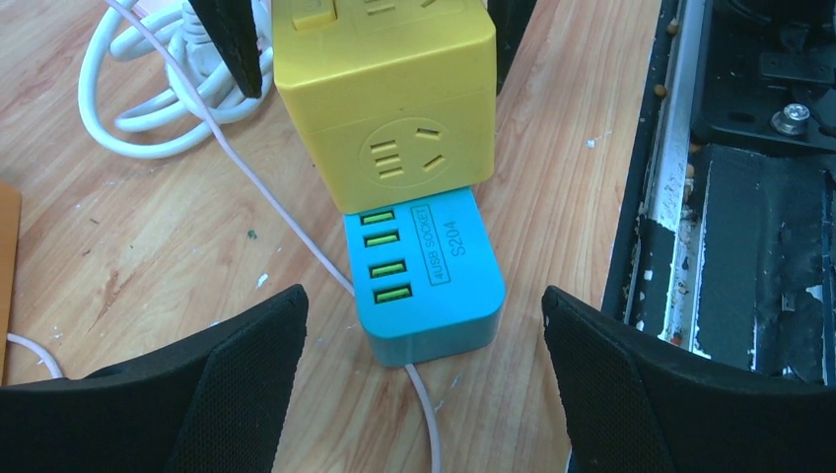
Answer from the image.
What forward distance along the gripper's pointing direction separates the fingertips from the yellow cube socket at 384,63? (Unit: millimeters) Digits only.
20

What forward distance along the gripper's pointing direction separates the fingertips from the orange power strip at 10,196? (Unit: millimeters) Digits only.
72

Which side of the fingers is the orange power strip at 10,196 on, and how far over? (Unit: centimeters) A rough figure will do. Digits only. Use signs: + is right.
-22

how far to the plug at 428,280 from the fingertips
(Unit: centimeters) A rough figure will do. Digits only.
1

